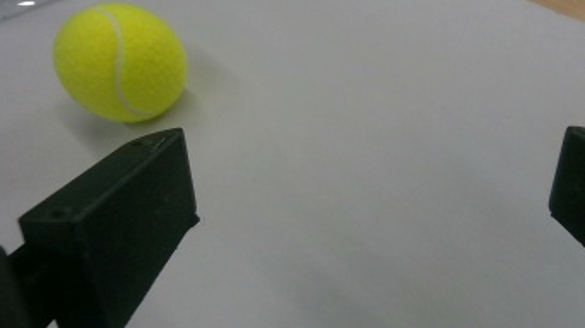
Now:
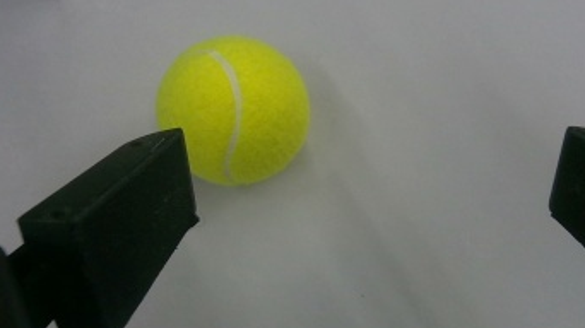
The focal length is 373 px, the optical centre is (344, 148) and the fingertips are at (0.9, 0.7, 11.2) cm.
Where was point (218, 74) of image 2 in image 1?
[102, 22]
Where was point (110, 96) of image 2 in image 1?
[14, 97]
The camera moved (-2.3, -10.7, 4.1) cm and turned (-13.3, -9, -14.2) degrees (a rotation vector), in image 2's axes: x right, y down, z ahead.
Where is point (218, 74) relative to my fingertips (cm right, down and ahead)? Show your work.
Match in image 1: (102, 22)
Lens distortion: small
Corrected for the turn = (102, 22) rotated by (13.3, 9, 14.2) degrees = (203, -122)
Parallax in y = -122 - 74 = -196 px
Pixels from centre = -122 - 148 = -270 px
Depth = (focal length × move down - pixels from centre × move ahead) / parallax = (373 × (-10.7) - (-270) × 4.1) / (-196) = (-3991.1 - (-1107)) / (-196) = -2884.1 / (-196) = 14.7 cm
Right of the camera = (x - centre x) × depth / focal length = (218 - 344) × 14.7 / 373 = -5.0 cm
Down from the camera = (y - centre y) × depth / focal length = (74 - 148) × 14.7 / 373 = -2.9 cm
From the fingertips = (right, down, depth) - fingertips = (-5.0, -2.9, 14.7) - (0.9, 0.7, 11.2) = (-5.9, -3.6, 3.5) cm
Would closing now pinch that exact spot? no
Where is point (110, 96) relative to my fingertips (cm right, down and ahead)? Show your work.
Match in image 1: (14, 97)
Lens distortion: small
Corrected for the turn = (14, 97) rotated by (13.3, 9, 14.2) degrees = (116, -56)
Parallax in y = -56 - 96 = -152 px
Pixels from centre = -56 - 148 = -204 px
Depth = (focal length × move down - pixels from centre × move ahead) / parallax = (373 × (-10.7) - (-204) × 4.1) / (-152) = (-3991.1 - (-836.4)) / (-152) = -3154.7 / (-152) = 20.8 cm
Right of the camera = (x - centre x) × depth / focal length = (110 - 344) × 20.8 / 373 = -13.0 cm
Down from the camera = (y - centre y) × depth / focal length = (96 - 148) × 20.8 / 373 = -2.9 cm
From the fingertips = (right, down, depth) - fingertips = (-13.0, -2.9, 20.8) - (0.9, 0.7, 11.2) = (-13.9, -3.6, 9.6) cm
Would closing now pinch that exact spot? no
